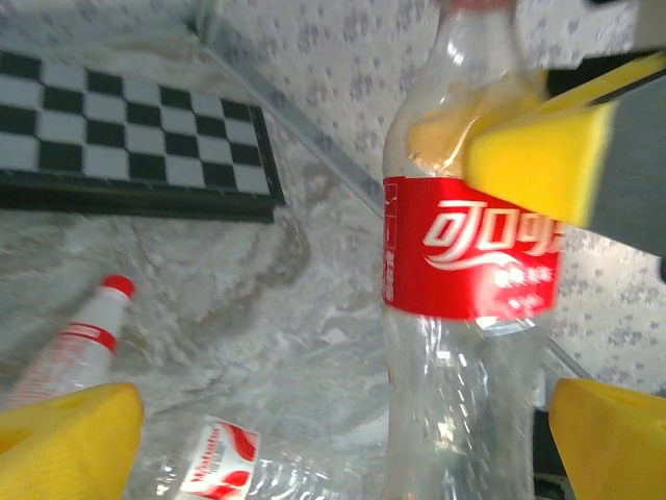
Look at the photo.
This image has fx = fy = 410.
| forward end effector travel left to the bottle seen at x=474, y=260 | 0.05 metres |
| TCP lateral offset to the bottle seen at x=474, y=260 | right 0.04 metres |
